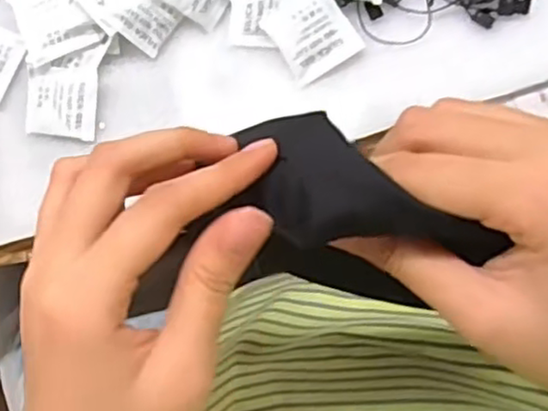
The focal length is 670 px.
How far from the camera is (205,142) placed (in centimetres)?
23.9

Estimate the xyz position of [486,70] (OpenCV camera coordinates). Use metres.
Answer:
(0.106, -0.072, 0.373)

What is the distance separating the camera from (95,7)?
342 millimetres

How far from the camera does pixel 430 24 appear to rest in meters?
0.37

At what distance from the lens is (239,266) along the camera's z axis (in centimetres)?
21.8

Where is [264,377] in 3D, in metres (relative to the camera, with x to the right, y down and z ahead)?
(-0.008, 0.082, 0.343)

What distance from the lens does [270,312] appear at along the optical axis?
39.3 cm

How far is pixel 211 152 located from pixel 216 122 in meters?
0.14

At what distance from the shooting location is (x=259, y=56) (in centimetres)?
36.5

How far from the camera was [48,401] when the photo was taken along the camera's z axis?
0.702 feet

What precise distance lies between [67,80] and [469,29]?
0.22 m

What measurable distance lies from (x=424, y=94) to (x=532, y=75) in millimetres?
53

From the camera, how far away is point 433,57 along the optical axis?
0.37 metres

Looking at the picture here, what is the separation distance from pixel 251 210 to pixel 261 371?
158mm

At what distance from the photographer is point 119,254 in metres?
0.21

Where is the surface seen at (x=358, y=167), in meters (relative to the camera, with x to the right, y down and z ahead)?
(0.025, -0.013, 0.228)

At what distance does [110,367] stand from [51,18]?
0.22 meters
